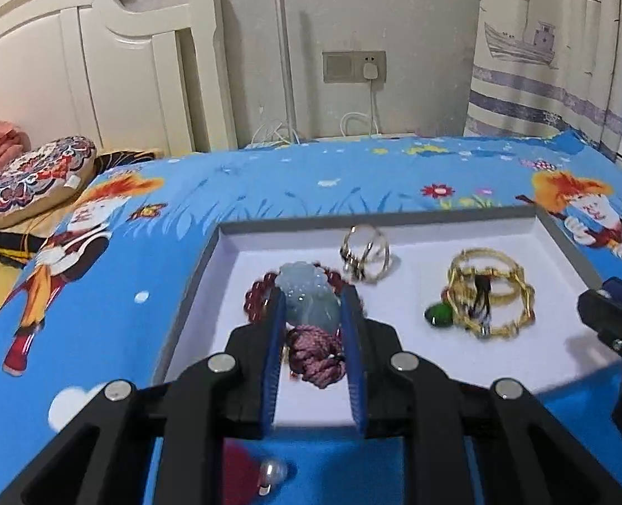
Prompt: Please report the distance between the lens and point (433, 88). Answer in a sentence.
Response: Measured from the camera, point (433, 88) is 0.869 metres away.

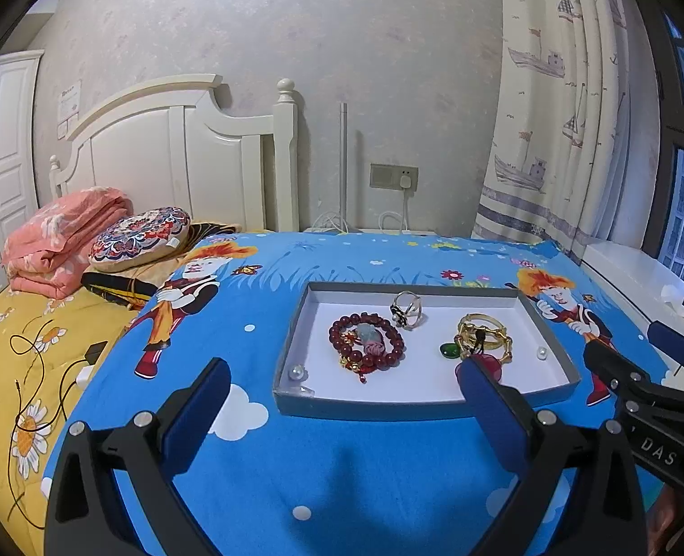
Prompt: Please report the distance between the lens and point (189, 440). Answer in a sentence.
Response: Measured from the camera, point (189, 440) is 0.067 metres away.

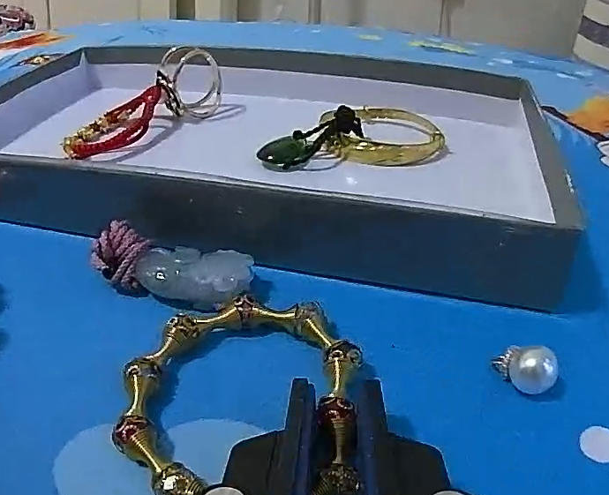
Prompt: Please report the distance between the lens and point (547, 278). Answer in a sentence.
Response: Measured from the camera, point (547, 278) is 0.159 metres away.

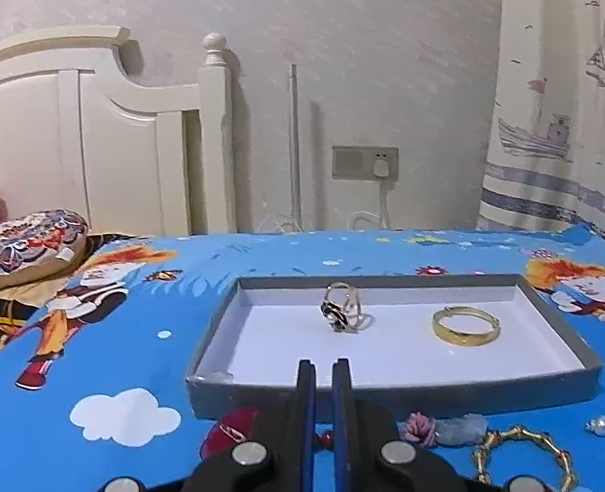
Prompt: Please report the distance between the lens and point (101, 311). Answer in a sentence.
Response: Measured from the camera, point (101, 311) is 0.411 metres away.

